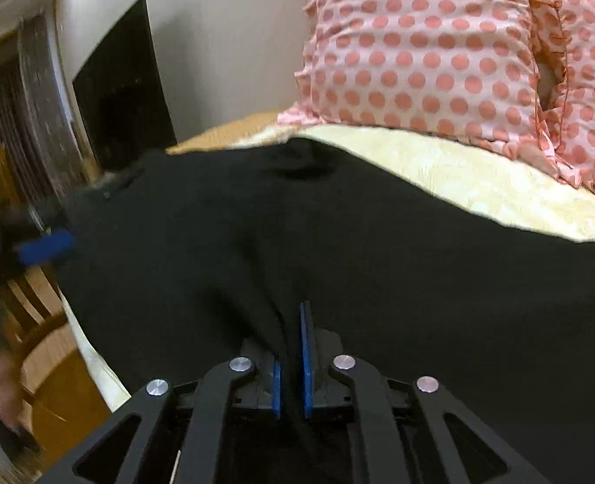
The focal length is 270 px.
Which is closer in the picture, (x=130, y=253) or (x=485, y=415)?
(x=485, y=415)

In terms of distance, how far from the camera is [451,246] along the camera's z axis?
150 mm

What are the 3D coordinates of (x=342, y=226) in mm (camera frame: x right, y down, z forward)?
(30, -10, 178)

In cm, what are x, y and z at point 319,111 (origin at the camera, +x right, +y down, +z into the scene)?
(4.2, -24.8, 47.1)

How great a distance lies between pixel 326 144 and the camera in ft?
0.824

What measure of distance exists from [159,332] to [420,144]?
1.193 ft

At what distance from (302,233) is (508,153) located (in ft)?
1.078

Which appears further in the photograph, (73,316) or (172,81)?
(172,81)

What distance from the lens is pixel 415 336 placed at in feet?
0.366

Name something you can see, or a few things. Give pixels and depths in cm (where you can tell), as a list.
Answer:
- pants (379, 265): 15.0 cm
- pillows (445, 46): 27.9 cm
- cream bedcover (466, 182): 23.4 cm
- wooden chair (35, 309)

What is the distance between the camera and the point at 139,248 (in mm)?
184

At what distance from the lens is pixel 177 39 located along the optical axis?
2.313 feet

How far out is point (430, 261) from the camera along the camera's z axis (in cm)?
14.6

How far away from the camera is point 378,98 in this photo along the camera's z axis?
0.376 m

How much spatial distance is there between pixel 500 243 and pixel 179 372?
201mm

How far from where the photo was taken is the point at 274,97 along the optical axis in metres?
0.664

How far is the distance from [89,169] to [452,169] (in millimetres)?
2818

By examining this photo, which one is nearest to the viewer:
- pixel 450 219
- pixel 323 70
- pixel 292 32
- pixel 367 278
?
pixel 367 278
